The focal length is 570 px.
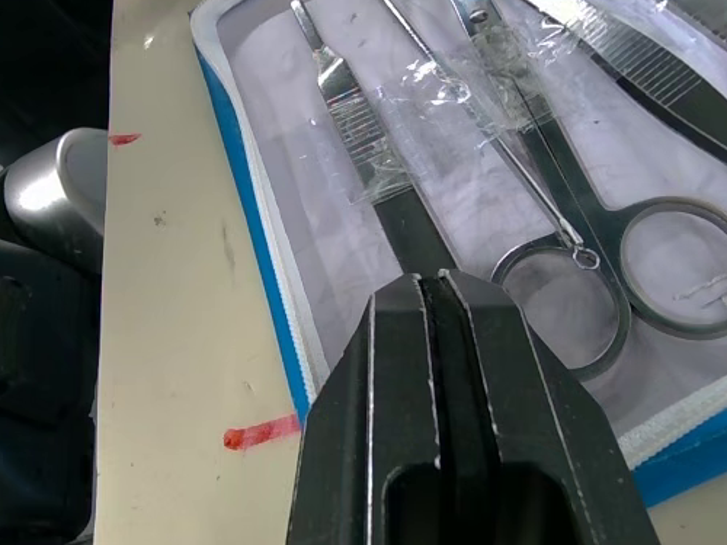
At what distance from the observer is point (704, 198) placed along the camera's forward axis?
0.10 meters

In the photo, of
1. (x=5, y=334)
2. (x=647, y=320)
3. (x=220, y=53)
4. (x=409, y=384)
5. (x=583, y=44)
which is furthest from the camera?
(x=5, y=334)

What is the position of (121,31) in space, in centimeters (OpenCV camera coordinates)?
(-7.7, -7.7, 18.0)

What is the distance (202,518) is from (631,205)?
0.312ft

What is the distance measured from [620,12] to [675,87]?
0.094 ft

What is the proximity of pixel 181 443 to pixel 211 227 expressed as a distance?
0.155 ft

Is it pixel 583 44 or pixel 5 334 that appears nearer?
pixel 583 44

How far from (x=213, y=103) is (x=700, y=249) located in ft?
0.39

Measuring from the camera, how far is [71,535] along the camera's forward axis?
0.24 metres

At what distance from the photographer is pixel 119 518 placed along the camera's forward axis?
0.10 m

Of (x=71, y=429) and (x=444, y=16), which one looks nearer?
(x=444, y=16)

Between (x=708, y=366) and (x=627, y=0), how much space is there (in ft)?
0.28

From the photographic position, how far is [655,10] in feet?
0.40

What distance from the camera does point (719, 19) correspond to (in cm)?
11.5

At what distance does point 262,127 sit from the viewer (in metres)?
0.14

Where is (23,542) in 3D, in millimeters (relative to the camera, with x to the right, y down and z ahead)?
(-131, 104, 226)

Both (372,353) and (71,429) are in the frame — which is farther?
(71,429)

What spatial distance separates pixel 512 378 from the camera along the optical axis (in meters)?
0.07

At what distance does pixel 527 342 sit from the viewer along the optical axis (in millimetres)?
80

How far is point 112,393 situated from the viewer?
0.12 meters

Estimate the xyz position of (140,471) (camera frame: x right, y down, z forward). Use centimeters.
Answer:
(-4.1, 3.6, 10.7)

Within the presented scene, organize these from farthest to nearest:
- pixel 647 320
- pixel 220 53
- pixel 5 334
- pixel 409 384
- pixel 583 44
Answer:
pixel 5 334 → pixel 220 53 → pixel 583 44 → pixel 647 320 → pixel 409 384
